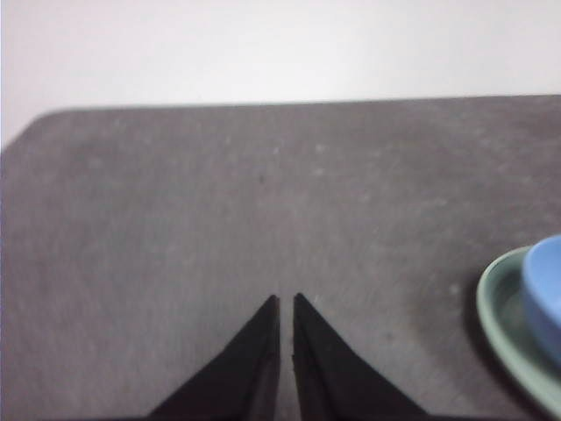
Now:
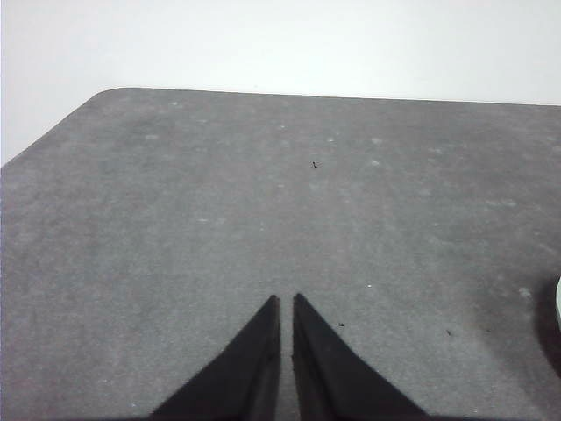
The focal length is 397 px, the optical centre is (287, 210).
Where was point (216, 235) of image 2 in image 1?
[169, 263]
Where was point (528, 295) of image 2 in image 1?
[457, 291]
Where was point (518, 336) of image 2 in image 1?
[448, 332]
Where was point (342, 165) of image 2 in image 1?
[288, 177]
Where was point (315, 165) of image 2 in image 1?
[261, 179]
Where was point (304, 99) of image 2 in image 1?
[249, 108]
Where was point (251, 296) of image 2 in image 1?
[205, 322]
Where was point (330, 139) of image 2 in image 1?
[276, 150]
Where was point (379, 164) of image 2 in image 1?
[322, 173]
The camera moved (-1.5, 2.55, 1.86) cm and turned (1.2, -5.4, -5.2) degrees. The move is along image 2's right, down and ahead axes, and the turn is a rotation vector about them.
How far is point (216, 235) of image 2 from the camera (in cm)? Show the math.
Same point in image 1: (169, 263)
Lens distortion: small
Without the rotation = (169, 263) rotated by (-1.2, 5.4, 5.2) degrees = (204, 261)
Parallax in y = 261 − 235 = 26 px
Pixels from centre = 261 − 210 = 51 px
Depth = (focal length × move down − pixels from centre × move ahead) / parallax = (397 × 2.55 − 51 × 1.86) / 26 = (1012.35 − 94.86) / 26 = 917.49 / 26 = 35.3 cm
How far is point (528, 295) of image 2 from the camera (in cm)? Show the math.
Same point in image 1: (457, 291)
Lens distortion: small
Without the rotation = (457, 291) rotated by (-1.2, 5.4, 5.2) degrees = (495, 321)
Parallax in x = 495 − 528 = -33 px
Pixels from centre = 495 − 287 = 208 px
Depth = (focal length × move right − pixels from centre × move ahead) / parallax = (397 × (-1.5) − 208 × 1.86) / (-33) = (-595.5 − 386.88) / (-33) = -982.38 / (-33) = 29.8 cm
